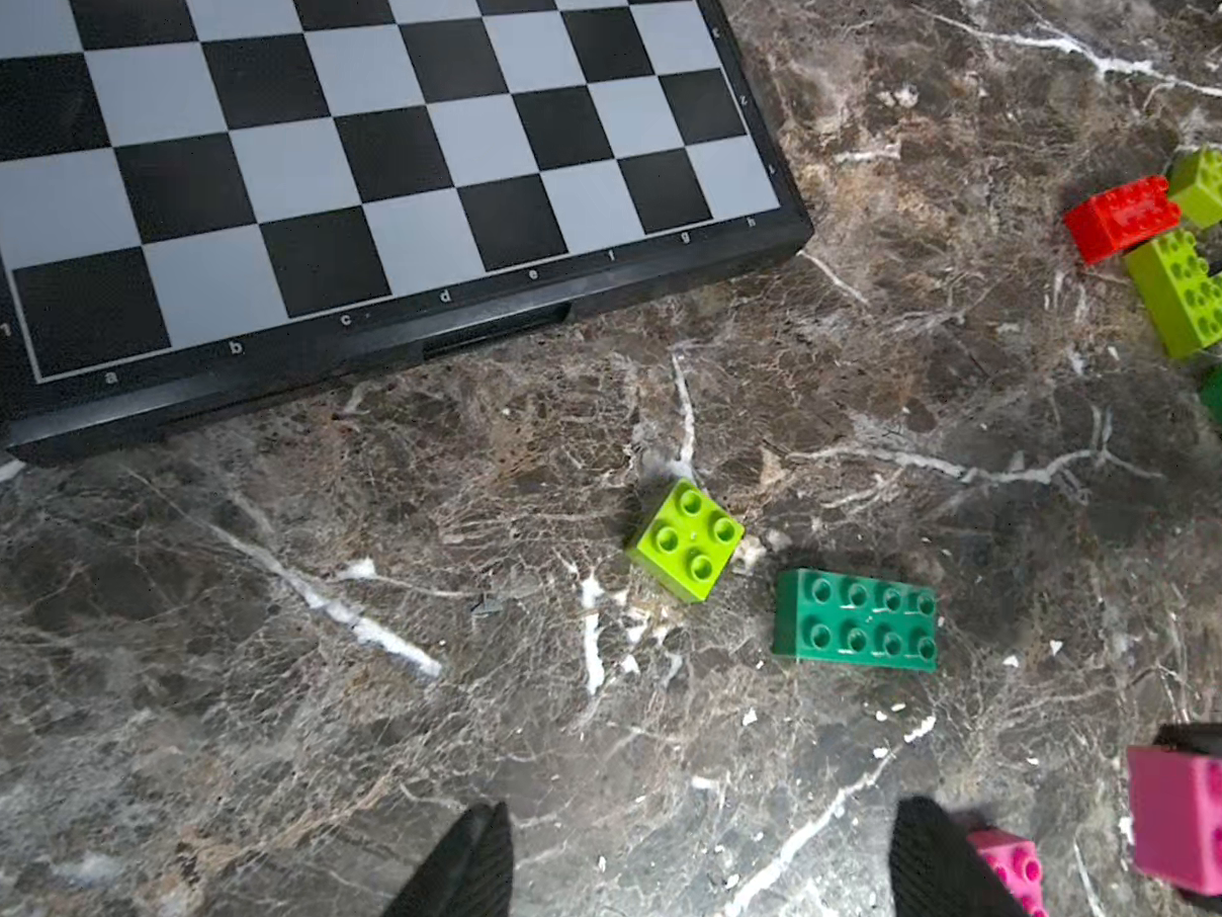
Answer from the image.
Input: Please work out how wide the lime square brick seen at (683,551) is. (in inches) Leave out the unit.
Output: 1.3
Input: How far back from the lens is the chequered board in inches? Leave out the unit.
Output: 8.8
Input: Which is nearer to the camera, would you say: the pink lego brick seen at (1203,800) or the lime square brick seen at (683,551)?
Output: pink lego brick
